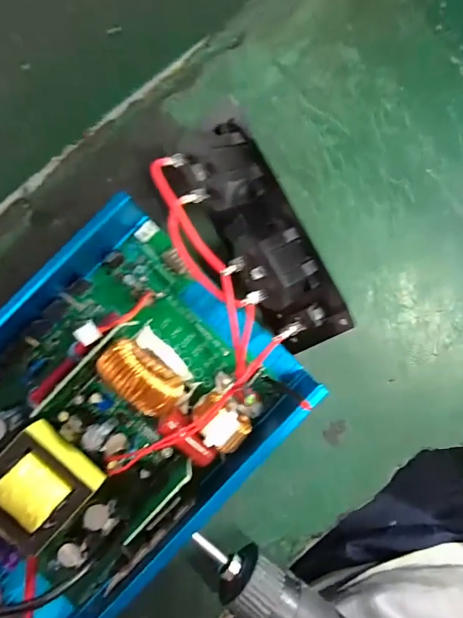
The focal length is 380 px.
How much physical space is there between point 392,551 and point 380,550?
0.012m

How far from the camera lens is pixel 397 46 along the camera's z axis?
0.229m

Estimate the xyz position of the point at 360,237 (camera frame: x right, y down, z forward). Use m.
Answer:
(0.082, -0.046, 0.234)

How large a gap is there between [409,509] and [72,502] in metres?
0.355

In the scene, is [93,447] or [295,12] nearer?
[93,447]

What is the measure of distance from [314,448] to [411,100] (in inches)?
8.94

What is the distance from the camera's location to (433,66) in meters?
0.230

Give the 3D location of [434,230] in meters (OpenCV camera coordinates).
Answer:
(0.130, -0.050, 0.232)

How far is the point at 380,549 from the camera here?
1.246ft

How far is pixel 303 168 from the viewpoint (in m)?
0.234

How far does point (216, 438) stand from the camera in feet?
0.617

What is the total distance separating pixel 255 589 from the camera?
19.4cm

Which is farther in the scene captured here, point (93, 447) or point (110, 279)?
point (110, 279)

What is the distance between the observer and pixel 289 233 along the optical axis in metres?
0.192

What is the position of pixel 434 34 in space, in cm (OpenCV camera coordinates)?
(13.0, -17.5, 23.1)

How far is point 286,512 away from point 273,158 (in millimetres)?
224

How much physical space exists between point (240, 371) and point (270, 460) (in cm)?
8.2

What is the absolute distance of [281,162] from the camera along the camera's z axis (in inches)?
9.25

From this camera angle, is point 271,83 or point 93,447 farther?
point 271,83

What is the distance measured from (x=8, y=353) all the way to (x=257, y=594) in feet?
0.582

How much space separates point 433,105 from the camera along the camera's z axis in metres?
0.230
